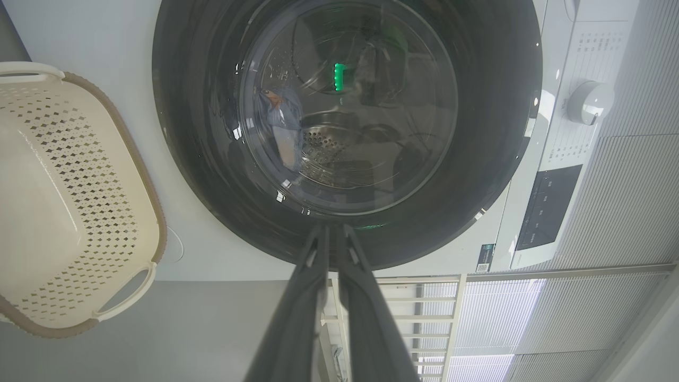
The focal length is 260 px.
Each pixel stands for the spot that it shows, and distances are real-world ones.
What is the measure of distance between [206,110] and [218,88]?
30 mm

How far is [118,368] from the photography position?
1.375ft

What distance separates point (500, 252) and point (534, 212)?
85 millimetres

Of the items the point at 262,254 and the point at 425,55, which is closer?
the point at 425,55

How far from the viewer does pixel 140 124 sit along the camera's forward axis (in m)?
0.350

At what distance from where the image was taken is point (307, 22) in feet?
1.003

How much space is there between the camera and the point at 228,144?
1.106 ft

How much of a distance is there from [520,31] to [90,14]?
0.492 metres

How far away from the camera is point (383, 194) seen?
397 millimetres

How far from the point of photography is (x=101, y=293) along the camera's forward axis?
0.326m

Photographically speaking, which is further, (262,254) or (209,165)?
(262,254)

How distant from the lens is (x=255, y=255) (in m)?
0.451

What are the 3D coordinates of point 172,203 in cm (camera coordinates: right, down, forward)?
(-26.9, 2.9, 41.1)

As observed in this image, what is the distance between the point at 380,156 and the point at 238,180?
0.208 meters

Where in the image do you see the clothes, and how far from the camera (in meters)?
(284, 117), 0.398 meters

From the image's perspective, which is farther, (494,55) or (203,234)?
(203,234)

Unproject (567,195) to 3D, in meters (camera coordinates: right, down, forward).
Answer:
(0.346, 0.013, 0.375)

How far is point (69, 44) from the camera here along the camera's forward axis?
30.4 cm
